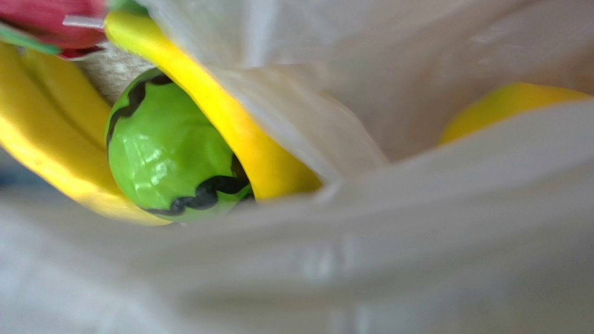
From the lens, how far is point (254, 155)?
0.100 meters

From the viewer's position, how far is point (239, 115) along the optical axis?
0.096 metres

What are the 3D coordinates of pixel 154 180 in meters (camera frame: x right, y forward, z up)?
(-0.056, 0.120, -0.006)

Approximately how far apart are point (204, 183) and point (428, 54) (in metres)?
0.105

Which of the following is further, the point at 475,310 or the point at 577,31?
the point at 577,31

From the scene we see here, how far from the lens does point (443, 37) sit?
117 millimetres

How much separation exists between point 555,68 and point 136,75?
234 millimetres

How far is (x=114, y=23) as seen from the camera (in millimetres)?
98

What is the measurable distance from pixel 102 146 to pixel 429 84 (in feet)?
0.698

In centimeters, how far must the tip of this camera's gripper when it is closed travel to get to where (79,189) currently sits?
15.2

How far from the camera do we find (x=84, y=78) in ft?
0.724

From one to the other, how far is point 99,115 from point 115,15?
5.89 inches

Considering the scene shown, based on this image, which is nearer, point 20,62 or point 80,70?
point 20,62

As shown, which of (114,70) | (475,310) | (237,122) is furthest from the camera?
(114,70)

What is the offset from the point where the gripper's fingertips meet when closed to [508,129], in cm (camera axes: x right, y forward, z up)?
(7.3, -5.0, 2.9)

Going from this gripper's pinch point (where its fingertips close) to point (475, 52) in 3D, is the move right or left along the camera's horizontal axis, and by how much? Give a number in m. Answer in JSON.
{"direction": "right", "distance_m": 0.074}

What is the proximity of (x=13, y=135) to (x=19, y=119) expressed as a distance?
1.1 cm

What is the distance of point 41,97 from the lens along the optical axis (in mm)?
193

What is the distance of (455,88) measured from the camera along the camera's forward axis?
131 millimetres

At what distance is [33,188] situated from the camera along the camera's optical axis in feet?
1.392

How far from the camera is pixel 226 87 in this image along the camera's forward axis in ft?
0.304

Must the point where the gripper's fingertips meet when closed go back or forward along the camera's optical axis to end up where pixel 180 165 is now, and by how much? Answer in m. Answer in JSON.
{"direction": "back", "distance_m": 0.034}

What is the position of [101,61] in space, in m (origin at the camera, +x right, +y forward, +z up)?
(-0.140, 0.216, 0.077)

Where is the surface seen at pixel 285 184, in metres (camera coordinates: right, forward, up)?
(-0.003, 0.104, -0.006)

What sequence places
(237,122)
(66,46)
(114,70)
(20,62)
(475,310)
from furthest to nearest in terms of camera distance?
1. (114,70)
2. (20,62)
3. (66,46)
4. (237,122)
5. (475,310)

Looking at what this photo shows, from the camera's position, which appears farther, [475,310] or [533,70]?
[533,70]

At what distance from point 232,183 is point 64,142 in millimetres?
150
